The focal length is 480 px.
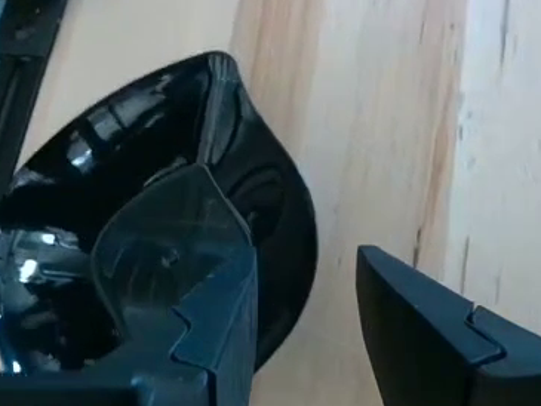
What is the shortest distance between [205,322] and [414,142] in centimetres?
9.0

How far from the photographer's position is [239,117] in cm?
12.6

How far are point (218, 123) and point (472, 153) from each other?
0.230 feet

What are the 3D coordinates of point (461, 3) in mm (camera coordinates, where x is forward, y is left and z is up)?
(144, -58, 60)

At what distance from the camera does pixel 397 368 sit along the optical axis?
83mm

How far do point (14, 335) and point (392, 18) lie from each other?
0.140m

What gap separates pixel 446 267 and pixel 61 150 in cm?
10.8

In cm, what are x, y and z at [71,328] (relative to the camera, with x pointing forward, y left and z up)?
(12.3, 5.0, -3.2)

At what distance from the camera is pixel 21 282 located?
0.415 ft

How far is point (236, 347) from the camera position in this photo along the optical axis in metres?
0.075

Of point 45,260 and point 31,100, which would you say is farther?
point 31,100

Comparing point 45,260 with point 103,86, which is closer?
point 45,260

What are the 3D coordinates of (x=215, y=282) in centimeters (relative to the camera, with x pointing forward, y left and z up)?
(8.5, 1.0, -1.4)

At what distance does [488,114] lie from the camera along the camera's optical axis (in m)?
0.134

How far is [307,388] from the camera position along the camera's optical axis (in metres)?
0.127

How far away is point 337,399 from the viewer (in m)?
0.125

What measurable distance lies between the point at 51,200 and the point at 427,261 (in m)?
0.102

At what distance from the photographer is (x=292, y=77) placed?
5.90 inches

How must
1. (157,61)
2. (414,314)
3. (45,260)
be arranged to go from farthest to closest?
(157,61) → (45,260) → (414,314)

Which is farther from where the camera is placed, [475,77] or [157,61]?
[157,61]

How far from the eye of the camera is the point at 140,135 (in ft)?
0.426

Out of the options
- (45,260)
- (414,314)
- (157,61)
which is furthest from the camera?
(157,61)

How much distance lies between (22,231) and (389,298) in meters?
0.099
